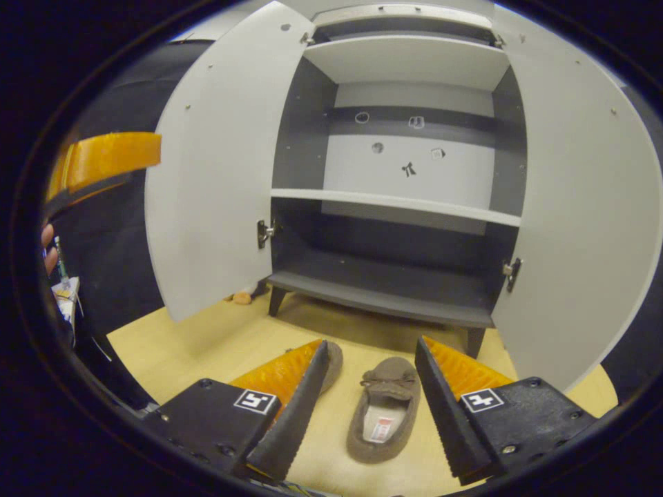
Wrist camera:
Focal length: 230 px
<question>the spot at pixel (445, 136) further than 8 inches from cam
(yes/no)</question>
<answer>Yes</answer>
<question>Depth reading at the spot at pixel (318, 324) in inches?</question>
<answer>It's about 19.1 inches away.</answer>
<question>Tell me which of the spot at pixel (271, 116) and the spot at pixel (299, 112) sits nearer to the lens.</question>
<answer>The spot at pixel (271, 116), by the look of it.</answer>
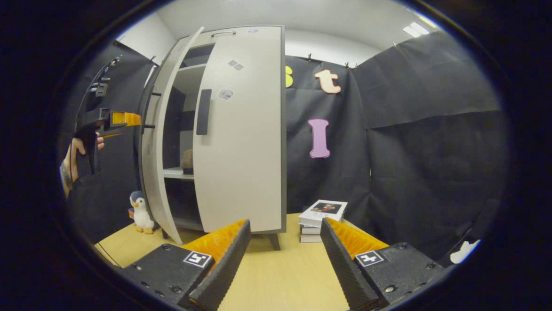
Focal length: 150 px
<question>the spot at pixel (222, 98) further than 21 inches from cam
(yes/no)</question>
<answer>No</answer>
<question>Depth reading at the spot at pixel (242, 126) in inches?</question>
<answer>It's about 17.0 inches away.</answer>
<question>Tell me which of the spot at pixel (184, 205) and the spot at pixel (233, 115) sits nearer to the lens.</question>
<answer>The spot at pixel (233, 115), by the look of it.</answer>
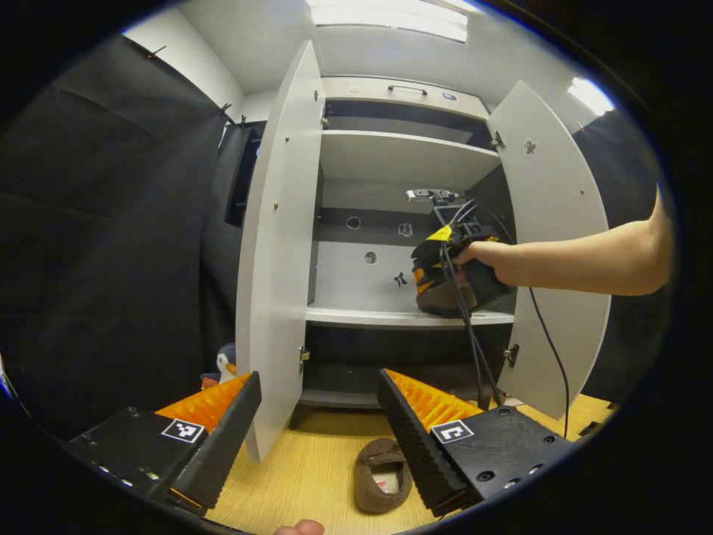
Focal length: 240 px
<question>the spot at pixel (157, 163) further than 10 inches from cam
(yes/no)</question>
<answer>Yes</answer>
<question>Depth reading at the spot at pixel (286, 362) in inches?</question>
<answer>It's about 11.3 inches away.</answer>
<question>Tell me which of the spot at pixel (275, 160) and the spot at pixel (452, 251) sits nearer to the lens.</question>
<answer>The spot at pixel (275, 160), by the look of it.</answer>
